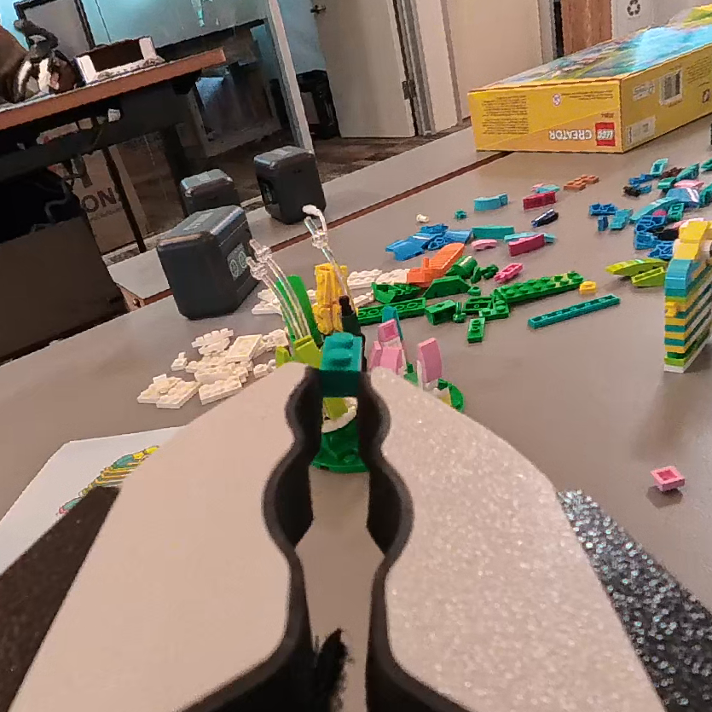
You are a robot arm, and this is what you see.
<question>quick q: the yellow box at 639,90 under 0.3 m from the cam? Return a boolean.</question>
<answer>False</answer>
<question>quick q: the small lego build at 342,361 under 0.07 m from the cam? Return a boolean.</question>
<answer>False</answer>
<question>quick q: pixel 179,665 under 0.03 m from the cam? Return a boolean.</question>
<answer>False</answer>
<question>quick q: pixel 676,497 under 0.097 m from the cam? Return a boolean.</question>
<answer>False</answer>
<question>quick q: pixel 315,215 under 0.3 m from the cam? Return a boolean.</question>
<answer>False</answer>
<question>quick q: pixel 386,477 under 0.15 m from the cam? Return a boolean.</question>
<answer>True</answer>
